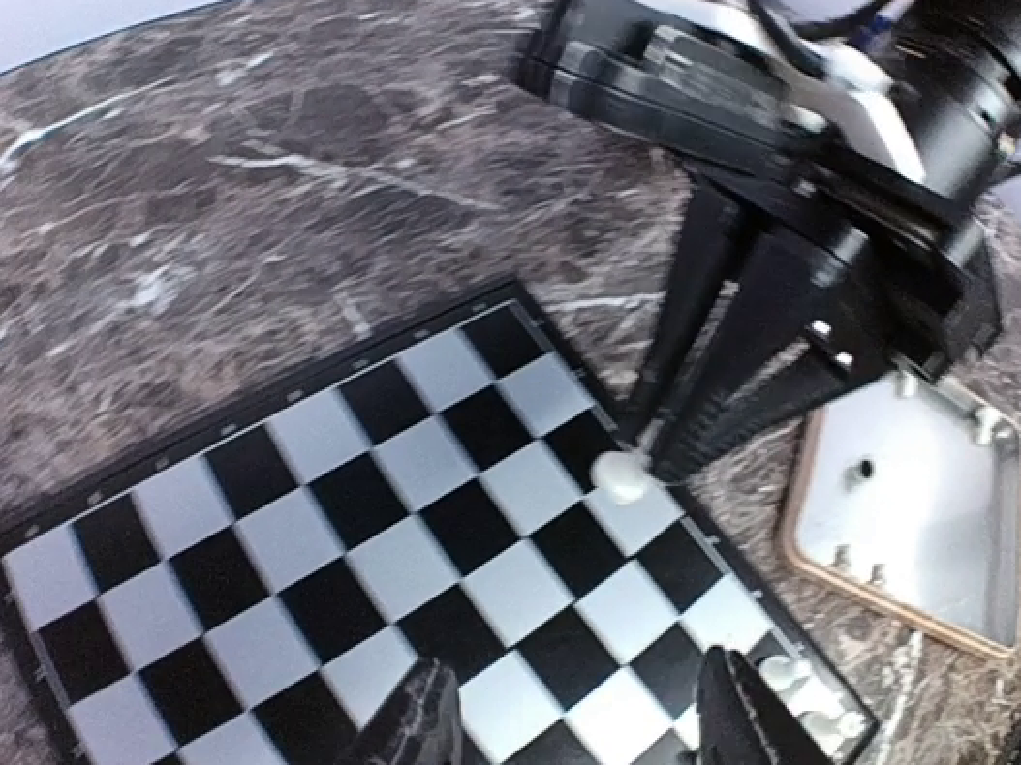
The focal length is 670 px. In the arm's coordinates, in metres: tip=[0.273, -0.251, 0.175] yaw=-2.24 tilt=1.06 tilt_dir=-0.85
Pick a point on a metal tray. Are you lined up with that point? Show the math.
Metal tray: pixel (905, 496)
Going straight down, the gripper lands at: (448, 719)
Gap right in the image ≈ 0.248 m
Gap up in the image ≈ 0.108 m
Image right, in the arm's axes = (cos(yaw), sin(yaw)) = (cos(-2.24), sin(-2.24)) = (-0.620, -0.784)
Image up, in the arm's axes = (-sin(yaw), cos(yaw)) = (0.784, -0.620)
Move = gap right × image right + gap up × image up = 0.248 × (-0.620, -0.784) + 0.108 × (0.784, -0.620) = (-0.069, -0.261) m
Goal = tip + move = (0.273, -0.251) + (-0.069, -0.261) = (0.204, -0.512) m
Length of the move = √((-0.069)² + (-0.261)²) = 0.270 m
Lined up (within 0.02 m)? 0.270 ≥ 0.02, so no
